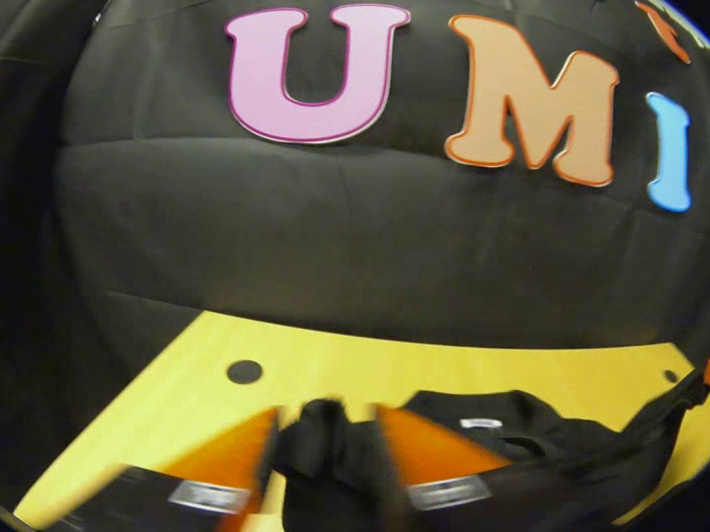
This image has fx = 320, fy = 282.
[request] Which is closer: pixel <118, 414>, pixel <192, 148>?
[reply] pixel <118, 414>
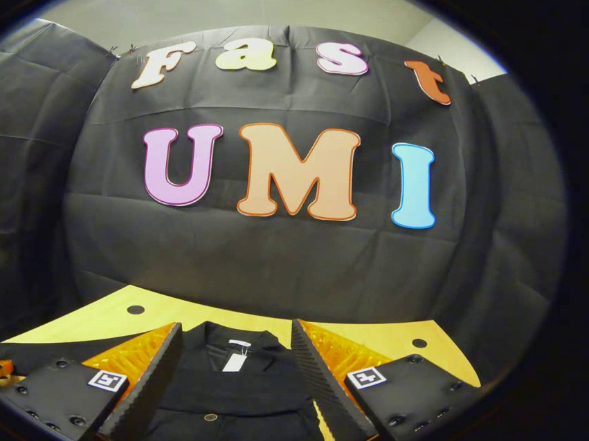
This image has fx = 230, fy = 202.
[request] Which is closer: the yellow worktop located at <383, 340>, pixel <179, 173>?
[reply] yellow worktop located at <383, 340>
